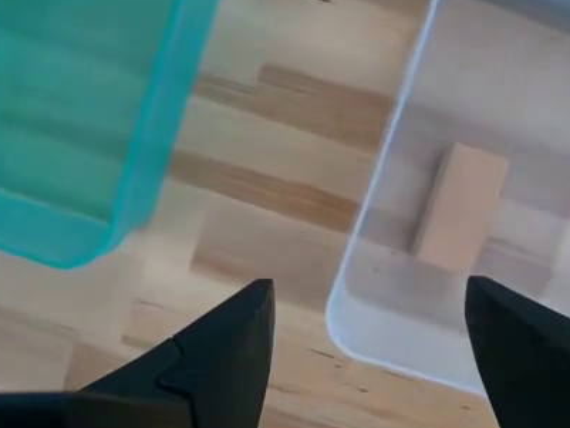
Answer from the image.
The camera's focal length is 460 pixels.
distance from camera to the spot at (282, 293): 9.8 in
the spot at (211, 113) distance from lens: 9.6 in
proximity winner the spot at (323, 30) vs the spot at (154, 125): the spot at (154, 125)
